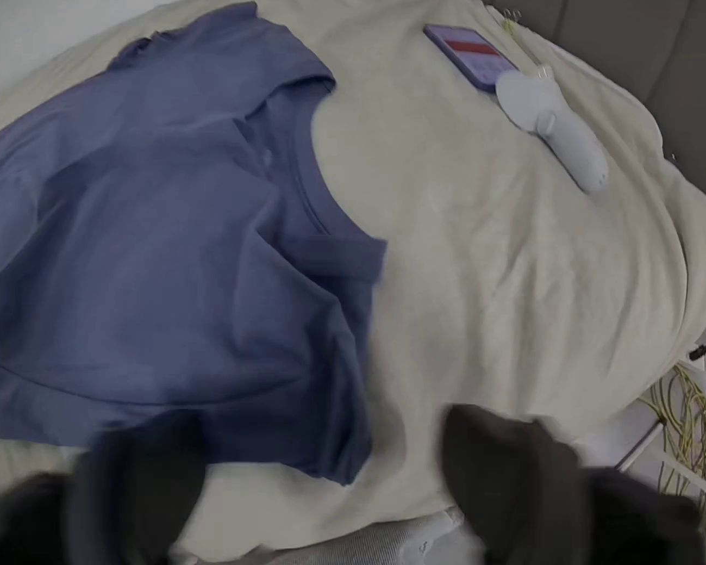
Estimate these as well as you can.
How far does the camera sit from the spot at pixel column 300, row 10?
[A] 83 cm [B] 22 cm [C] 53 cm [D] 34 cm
D
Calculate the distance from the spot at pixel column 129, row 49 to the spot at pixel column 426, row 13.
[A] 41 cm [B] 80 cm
A
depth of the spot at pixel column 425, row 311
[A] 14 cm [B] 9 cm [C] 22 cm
A
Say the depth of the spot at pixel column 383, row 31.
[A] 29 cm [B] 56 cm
A
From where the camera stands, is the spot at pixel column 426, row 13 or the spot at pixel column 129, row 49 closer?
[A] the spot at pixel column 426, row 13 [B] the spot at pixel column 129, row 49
B
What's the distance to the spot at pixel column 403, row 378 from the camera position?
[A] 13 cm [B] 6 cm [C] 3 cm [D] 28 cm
A
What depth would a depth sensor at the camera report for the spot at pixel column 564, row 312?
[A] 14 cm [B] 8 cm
A
